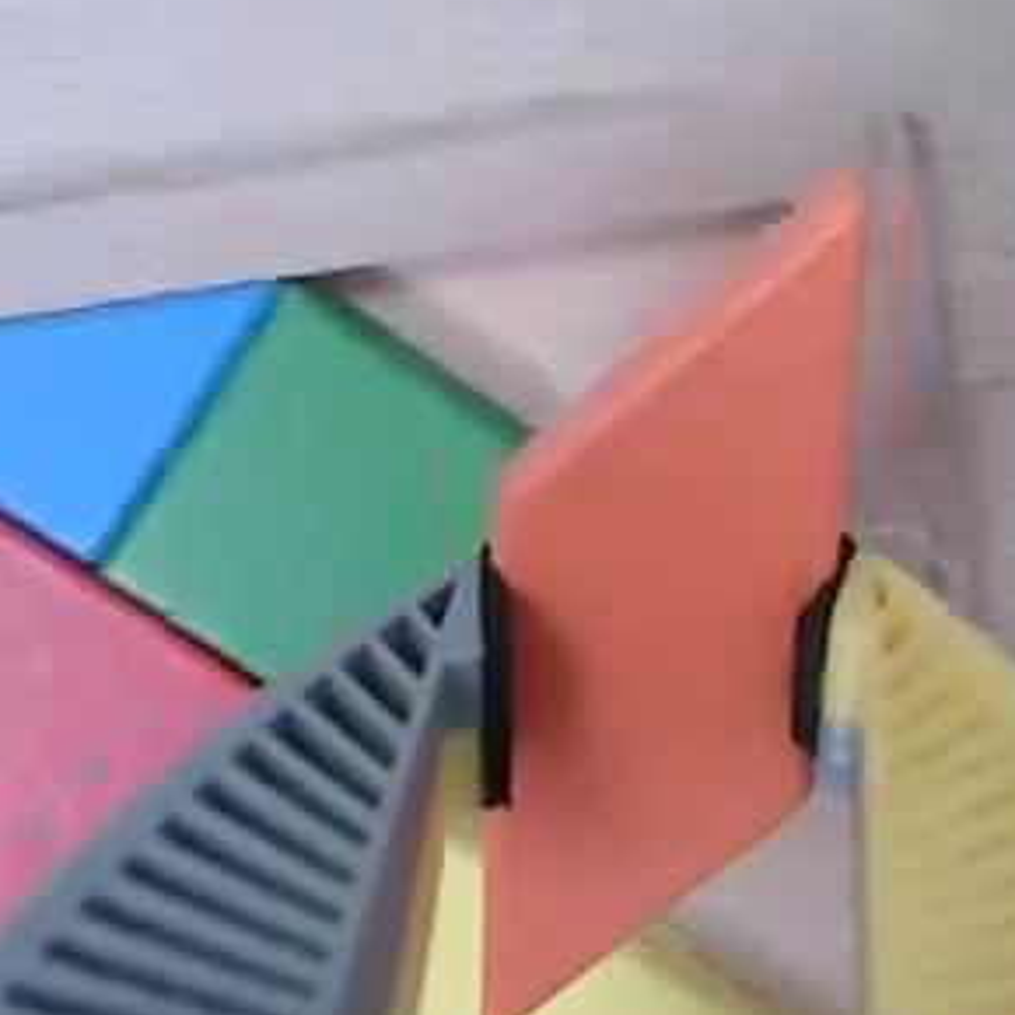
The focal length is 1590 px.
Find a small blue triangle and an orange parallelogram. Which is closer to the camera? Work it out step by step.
Small blue triangle: pixel (57, 411), depth ≈ 15.2 cm
Orange parallelogram: pixel (673, 523), depth ≈ 12.3 cm
Depths: 12.3 < 15.2
Closer to the camera: orange parallelogram
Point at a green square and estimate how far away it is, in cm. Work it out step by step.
Position in the image: (330, 488)
Opposite edges: (229, 654), (419, 357)
Span in pixels = sqrt((419 - 229)^2 + (654 - 357)^2) = 353 px
True span ≈ 3.5 cm
Depth = focal length * true span / span in pixels = 1590 * 3.5 / 353 = 15.8 cm
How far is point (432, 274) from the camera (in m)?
0.158
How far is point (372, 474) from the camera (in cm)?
15.5
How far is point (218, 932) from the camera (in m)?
0.086
